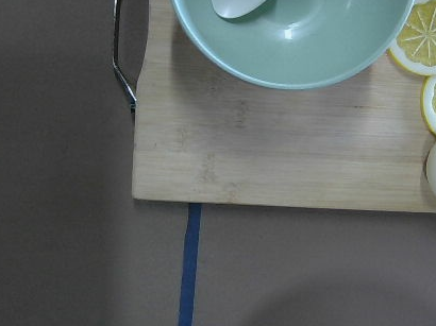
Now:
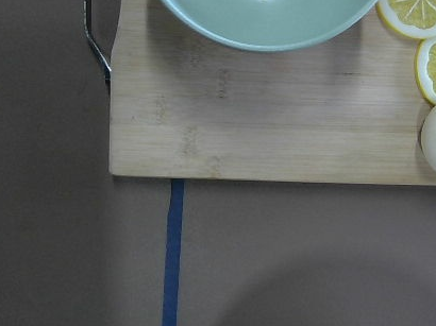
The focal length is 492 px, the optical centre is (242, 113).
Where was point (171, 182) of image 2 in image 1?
[189, 205]
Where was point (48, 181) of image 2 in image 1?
[73, 203]
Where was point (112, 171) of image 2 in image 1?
[134, 195]
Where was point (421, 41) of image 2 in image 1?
[427, 78]
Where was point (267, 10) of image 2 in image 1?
[285, 48]
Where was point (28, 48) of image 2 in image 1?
[58, 77]
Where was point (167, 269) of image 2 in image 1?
[184, 289]
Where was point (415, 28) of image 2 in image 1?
[421, 65]
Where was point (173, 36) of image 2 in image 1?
[196, 69]
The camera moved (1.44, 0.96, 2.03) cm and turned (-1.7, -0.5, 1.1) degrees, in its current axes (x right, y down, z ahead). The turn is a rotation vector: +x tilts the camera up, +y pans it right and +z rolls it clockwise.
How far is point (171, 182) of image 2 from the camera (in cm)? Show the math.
Match in image 1: (189, 205)
Lens distortion: small
Without the rotation = (189, 205) rotated by (1.7, 0.5, -1.1) degrees = (195, 191)
Shift in x = 195 − 171 = 24 px
Pixels from centre = 195 − 242 = -47 px
Depth = (focal length × move right − pixels from centre × move ahead) / shift = (492 × 1.44 − (-47) × 2.03) / 24 = (708.48 − (-95.41)) / 24 = 803.89 / 24 = 33.5 cm
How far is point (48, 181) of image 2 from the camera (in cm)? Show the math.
Match in image 1: (73, 203)
Lens distortion: small
Without the rotation = (73, 203) rotated by (1.7, 0.5, -1.1) degrees = (80, 191)
Shift in x = 80 − 48 = 32 px
Pixels from centre = 80 − 242 = -162 px
Depth = (focal length × move right − pixels from centre × move ahead) / shift = (492 × 1.44 − (-162) × 2.03) / 32 = (708.48 − (-328.86)) / 32 = 1037.34 / 32 = 32.4 cm
